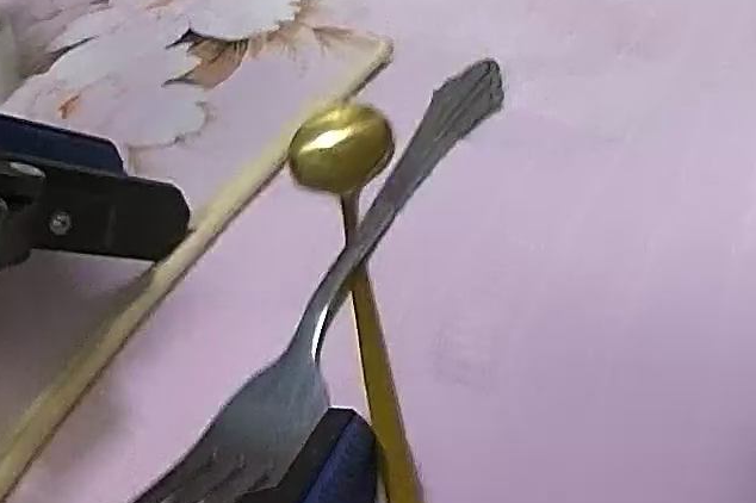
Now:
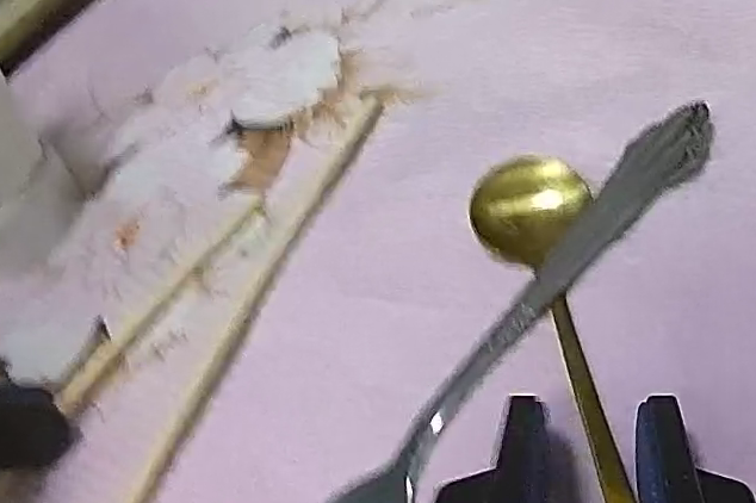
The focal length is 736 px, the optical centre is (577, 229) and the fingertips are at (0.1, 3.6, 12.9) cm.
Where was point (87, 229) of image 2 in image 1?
[29, 96]
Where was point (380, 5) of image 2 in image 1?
out of view
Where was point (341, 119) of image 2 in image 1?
[293, 47]
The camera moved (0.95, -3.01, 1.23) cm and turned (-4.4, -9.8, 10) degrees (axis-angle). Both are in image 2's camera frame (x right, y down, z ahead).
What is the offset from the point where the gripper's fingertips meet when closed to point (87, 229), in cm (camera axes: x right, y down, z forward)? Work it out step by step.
Same point in image 1: (29, 96)
Lens distortion: too large to triangulate
Estimated depth ≈ 20.8 cm
Right of the camera ≈ -16.5 cm
Down from the camera ≈ 0.0 cm
Offset = (right, down, depth) - fingertips = (-16.5, 0.0, 20.8) - (0.1, 3.6, 12.9) = (-16.6, -3.6, 7.9) cm
Is that point where the fingertips would close? no
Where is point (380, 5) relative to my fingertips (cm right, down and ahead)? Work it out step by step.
Same point in image 1: out of view, so can't triangulate
Estimated depth ≈ 27.0 cm
Right of the camera ≈ -7.7 cm
Down from the camera ≈ -8.7 cm
Offset = (right, down, depth) - fingertips = (-7.7, -8.7, 27.0) - (0.1, 3.6, 12.9) = (-7.8, -12.3, 14.1) cm
Is that point where the fingertips would close? no
